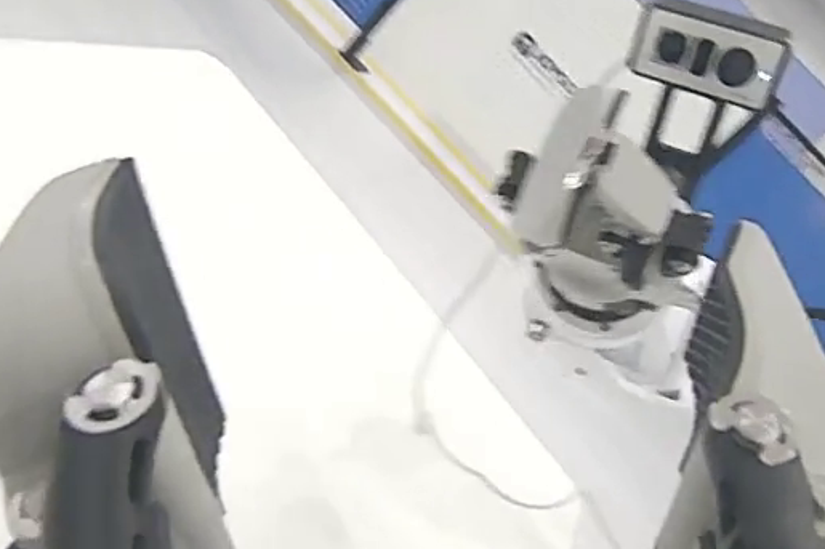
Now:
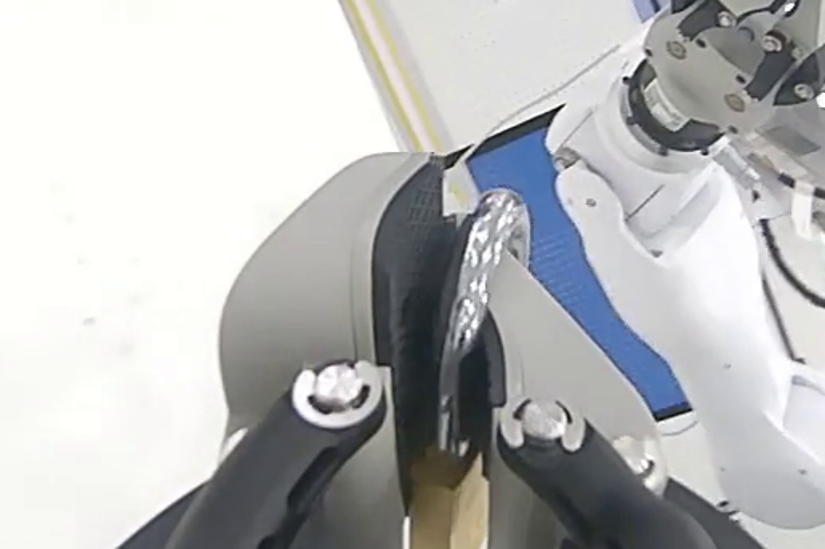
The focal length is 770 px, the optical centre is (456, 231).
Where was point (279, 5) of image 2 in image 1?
[269, 245]
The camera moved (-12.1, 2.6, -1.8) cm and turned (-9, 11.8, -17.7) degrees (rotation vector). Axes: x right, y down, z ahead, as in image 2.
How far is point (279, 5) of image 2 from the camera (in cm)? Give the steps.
In image 1: (269, 245)
Lens distortion: small
Without the rotation = (269, 245) rotated by (9, -11.8, 17.7) degrees = (112, 32)
Shift in x = 112 - 279 = -167 px
Pixels from centre = 112 - 456 = -344 px
Depth = (focal length * move right - pixels from centre * move ahead) / shift = (770 * (-12.1) - (-344) * (-1.8)) / (-167) = (-9317 - 619.2) / (-167) = -9936.2 / (-167) = 59.5 cm
